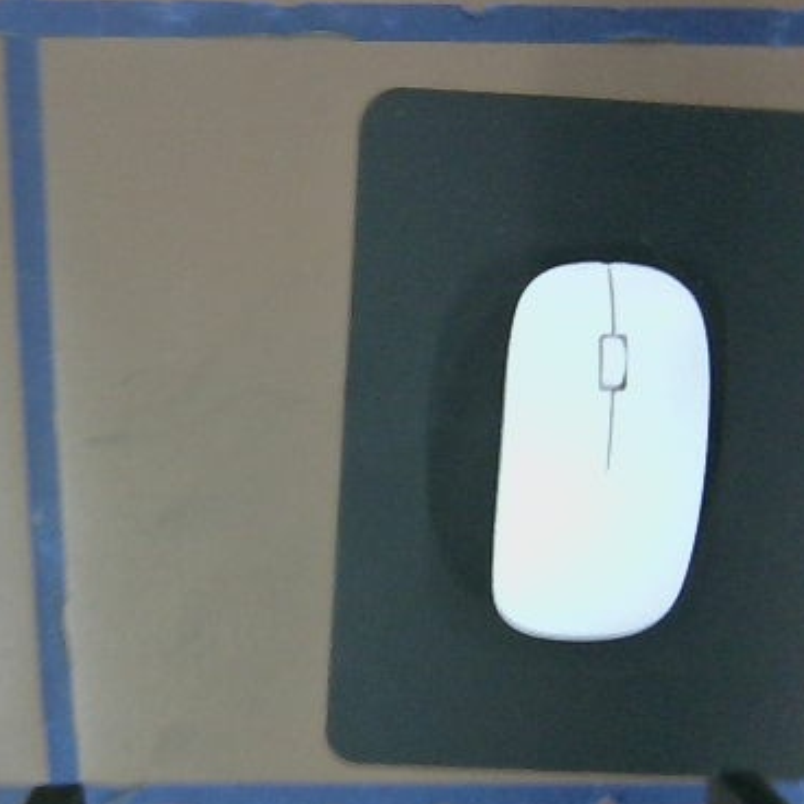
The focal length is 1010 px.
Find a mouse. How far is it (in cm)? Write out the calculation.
Pixel: (604, 422)
Opposite edges: (590, 640), (617, 263)
Span in pixels = sqrt((617 - 590)**2 + (640 - 263)**2) = 378 px
Real span ~ 11.0 cm
Distance = focal length * real span / span in pixels = 1010 * 11.0 / 378 = 29.4 cm
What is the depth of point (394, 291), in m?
0.29
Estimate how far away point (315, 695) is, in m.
0.32
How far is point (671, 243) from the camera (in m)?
0.29
